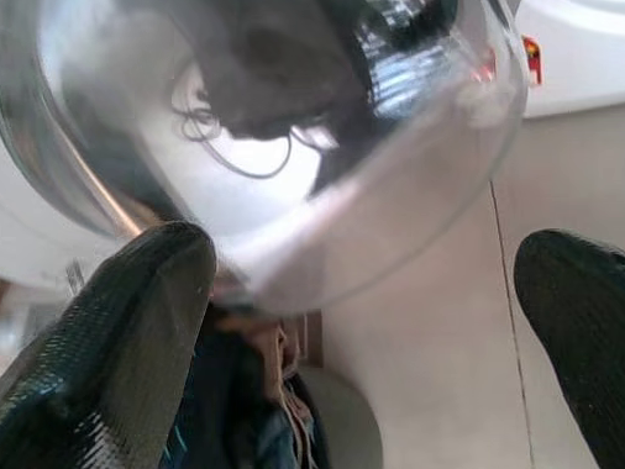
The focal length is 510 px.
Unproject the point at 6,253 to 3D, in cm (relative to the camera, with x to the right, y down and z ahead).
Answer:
(-22.2, 1.4, 37.4)

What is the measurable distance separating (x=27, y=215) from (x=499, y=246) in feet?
2.056

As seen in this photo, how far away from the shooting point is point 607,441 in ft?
0.240

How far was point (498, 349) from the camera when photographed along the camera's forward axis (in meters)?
0.708

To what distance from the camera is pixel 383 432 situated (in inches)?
29.56

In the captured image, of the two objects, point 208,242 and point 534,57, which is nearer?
point 208,242

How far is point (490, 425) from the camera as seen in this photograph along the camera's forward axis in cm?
67.8

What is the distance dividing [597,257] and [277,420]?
13.14 inches

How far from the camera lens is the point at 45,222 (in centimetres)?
37.0

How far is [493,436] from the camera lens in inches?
26.44

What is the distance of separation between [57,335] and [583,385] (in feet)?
0.255

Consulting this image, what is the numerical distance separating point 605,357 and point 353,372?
0.766m

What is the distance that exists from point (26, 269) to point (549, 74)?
0.576 meters

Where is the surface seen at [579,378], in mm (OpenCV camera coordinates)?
(44, 24, 81)

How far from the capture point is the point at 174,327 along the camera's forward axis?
8.4 cm

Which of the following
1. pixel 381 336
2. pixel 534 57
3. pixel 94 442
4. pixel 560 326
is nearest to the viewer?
pixel 94 442

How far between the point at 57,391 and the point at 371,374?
2.543 feet

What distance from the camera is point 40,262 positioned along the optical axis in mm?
396

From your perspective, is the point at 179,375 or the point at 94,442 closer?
the point at 94,442

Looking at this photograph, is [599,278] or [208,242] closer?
[599,278]

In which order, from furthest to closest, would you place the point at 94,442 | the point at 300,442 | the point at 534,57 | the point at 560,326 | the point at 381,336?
the point at 381,336 → the point at 534,57 → the point at 300,442 → the point at 560,326 → the point at 94,442

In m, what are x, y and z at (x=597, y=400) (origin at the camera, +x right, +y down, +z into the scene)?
(0.044, 0.026, 0.075)

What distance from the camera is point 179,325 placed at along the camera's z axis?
8.7 cm
